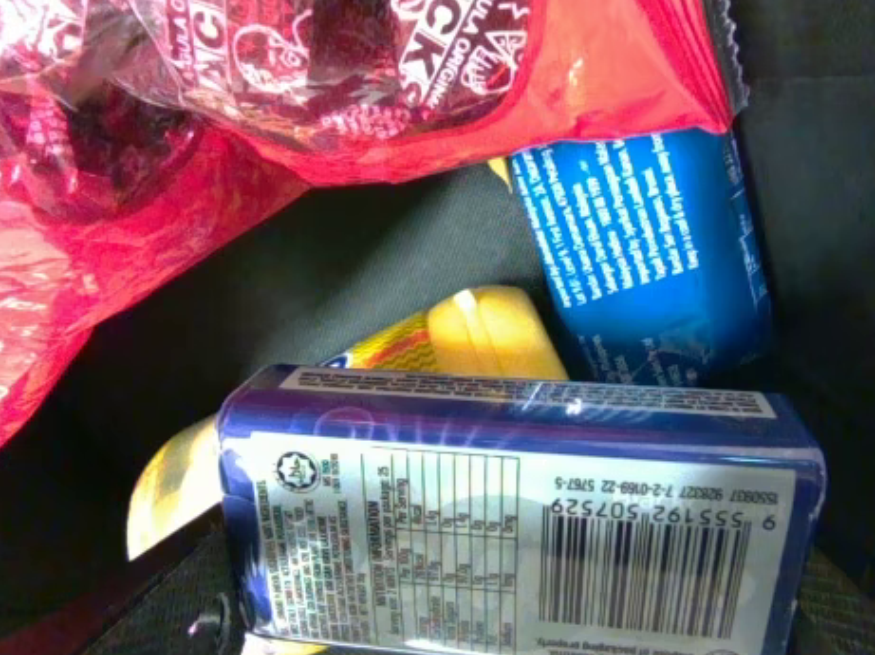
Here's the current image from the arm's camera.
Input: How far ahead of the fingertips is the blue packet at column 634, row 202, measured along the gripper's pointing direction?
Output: 39 millimetres or so.
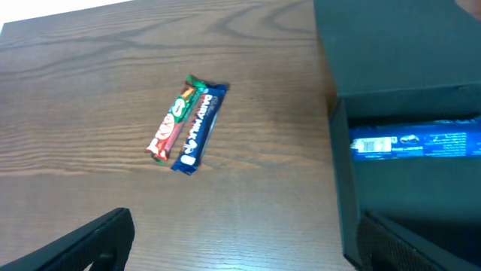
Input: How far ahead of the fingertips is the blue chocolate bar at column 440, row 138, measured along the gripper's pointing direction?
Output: 178 millimetres or so.
